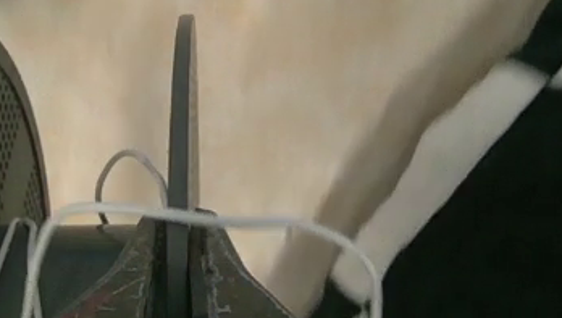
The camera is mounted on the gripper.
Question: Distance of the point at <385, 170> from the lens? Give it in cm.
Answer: 44.1cm

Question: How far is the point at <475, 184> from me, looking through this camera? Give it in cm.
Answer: 35.1cm

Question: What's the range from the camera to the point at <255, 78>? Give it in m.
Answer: 0.423m

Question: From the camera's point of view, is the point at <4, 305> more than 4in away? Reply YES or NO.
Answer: YES

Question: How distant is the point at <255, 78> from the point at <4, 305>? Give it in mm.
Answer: 273mm

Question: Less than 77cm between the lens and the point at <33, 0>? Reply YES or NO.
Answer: YES

